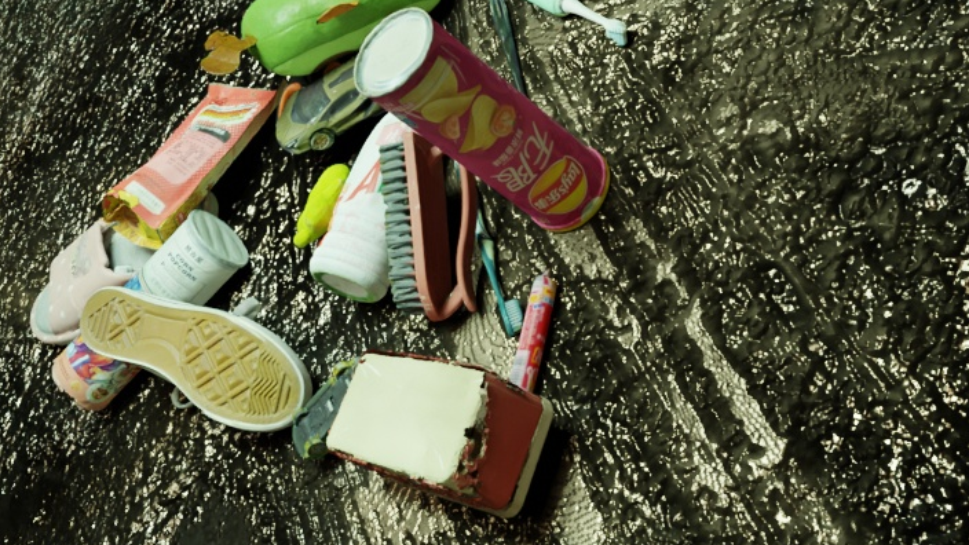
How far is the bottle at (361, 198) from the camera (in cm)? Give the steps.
Opposite edges: (387, 114), (363, 303)
Physical size parallel to the image plane ≈ 16.0 cm
Size in pixels = √((387 − 363)² + (303 − 114)²) = 191 px
Focal length ≈ 1260 px
Depth = focal length × physical size ÷ size in pixels = 1260 × 16.0 ÷ 191 = 105.5 cm
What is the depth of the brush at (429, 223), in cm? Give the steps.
Opposite edges: (424, 138), (433, 321)
Physical size parallel to the image plane ≈ 14.3 cm
Size in pixels = √((433 − 424)² + (321 − 138)²) = 183 px
Depth = focal length × physical size ÷ size in pixels = 1260 × 14.3 ÷ 183 = 98.5 cm
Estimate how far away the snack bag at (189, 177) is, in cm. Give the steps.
Opposite edges: (259, 88), (122, 235)
Physical size parallel to the image plane ≈ 20.2 cm
Size in pixels = √((259 − 122)² + (235 − 88)²) = 201 px
Depth = focal length × physical size ÷ size in pixels = 1260 × 20.2 ÷ 201 = 126.6 cm
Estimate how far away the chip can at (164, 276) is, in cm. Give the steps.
Opposite edges: (228, 226), (71, 397)
Physical size parallel to the image plane ≈ 22.3 cm
Size in pixels = √((228 − 71)² + (397 − 226)²) = 232 px
Depth = focal length × physical size ÷ size in pixels = 1260 × 22.3 ÷ 232 = 121.1 cm
